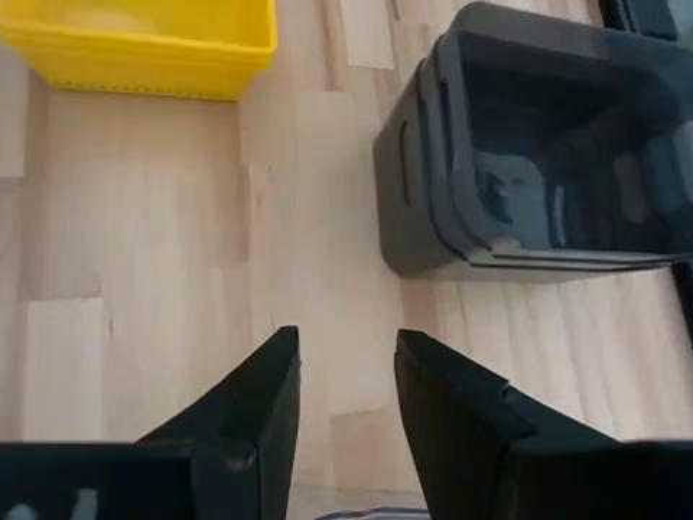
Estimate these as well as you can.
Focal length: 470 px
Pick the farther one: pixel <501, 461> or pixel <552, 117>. pixel <552, 117>
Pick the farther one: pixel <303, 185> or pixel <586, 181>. pixel <586, 181>
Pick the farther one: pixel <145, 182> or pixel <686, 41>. pixel <686, 41>
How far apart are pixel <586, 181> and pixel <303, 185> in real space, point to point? 238 mm
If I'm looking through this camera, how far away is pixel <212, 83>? 303 mm
